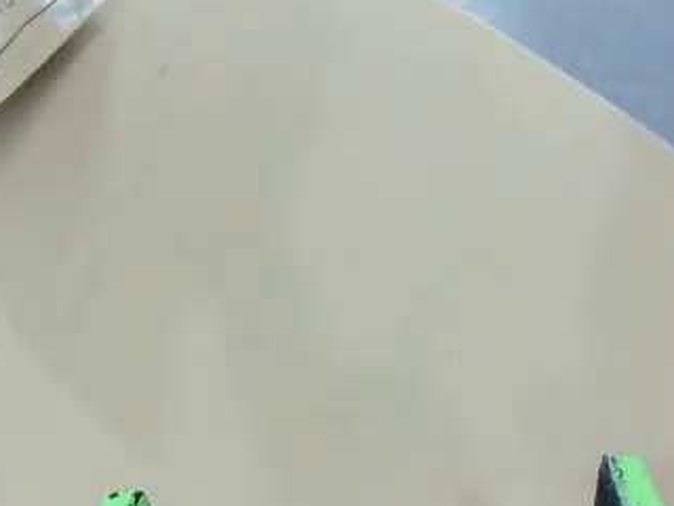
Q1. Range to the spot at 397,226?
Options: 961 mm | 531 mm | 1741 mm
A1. 531 mm

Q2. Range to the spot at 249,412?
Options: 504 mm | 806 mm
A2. 504 mm

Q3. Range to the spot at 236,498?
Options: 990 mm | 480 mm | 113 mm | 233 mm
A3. 480 mm

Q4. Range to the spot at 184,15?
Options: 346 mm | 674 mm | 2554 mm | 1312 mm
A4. 674 mm

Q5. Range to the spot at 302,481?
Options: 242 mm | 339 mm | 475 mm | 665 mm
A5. 475 mm

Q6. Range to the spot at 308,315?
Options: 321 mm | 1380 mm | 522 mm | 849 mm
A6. 522 mm

